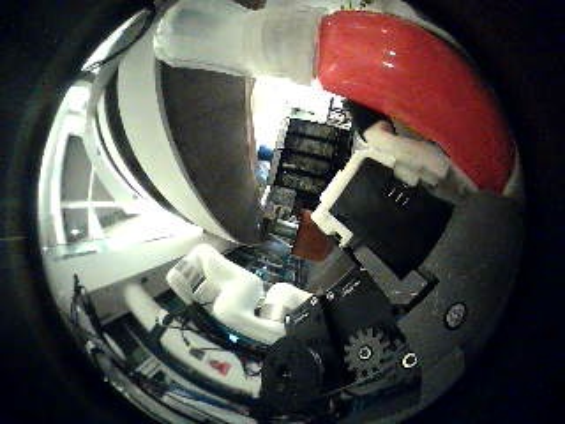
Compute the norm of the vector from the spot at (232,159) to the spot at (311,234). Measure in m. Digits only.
2.15
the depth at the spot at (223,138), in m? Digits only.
1.94
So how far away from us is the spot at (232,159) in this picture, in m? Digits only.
2.37
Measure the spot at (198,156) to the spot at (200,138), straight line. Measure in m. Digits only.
0.25
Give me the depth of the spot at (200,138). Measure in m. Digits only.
1.52
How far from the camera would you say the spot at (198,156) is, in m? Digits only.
1.61
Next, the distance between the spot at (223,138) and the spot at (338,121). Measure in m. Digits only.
3.19
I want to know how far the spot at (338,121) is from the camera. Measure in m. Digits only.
3.22
